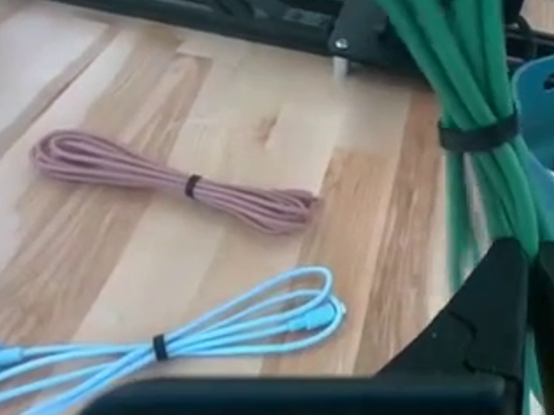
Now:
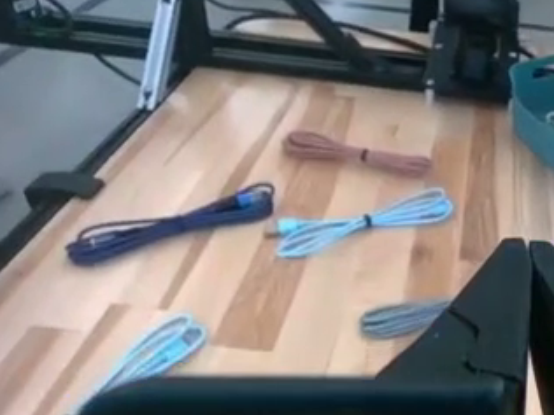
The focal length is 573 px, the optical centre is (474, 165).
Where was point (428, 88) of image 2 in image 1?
[338, 55]
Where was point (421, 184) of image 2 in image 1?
[293, 253]
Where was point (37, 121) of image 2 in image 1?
out of view
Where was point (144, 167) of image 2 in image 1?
out of view
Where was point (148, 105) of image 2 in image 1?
out of view
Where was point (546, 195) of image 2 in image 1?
hidden
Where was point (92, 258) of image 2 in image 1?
out of view
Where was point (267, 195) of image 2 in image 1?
out of view
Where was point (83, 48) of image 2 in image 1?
out of view
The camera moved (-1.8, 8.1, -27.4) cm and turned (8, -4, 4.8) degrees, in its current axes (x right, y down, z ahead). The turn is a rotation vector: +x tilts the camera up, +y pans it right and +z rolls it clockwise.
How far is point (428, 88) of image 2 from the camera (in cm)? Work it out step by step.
In image 1: (338, 55)
Lens distortion: small
Without the rotation = (338, 55) rotated by (-8, 4, -4.8) degrees = (376, 147)
Shift in y = 147 − 88 = 59 px
Pixels from centre = 147 − 165 = -18 px
Depth = (focal length × move down − pixels from centre × move ahead) / shift = (573 × 8.1 − (-18) × (-27.4)) / 59 = (4641.3 − 493.2) / 59 = 4148.1 / 59 = 70.3 cm
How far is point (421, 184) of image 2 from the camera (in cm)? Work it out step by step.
In image 1: (293, 253)
Lens distortion: small
Without the rotation = (293, 253) rotated by (-8, 4, -4.8) degrees = (342, 348)
Shift in y = 348 − 184 = 164 px
Pixels from centre = 348 − 165 = 183 px
Depth = (focal length × move down − pixels from centre × move ahead) / shift = (573 × 8.1 − 183 × (-27.4)) / 164 = (4641.3 − (-5014.2)) / 164 = 9655.5 / 164 = 58.9 cm
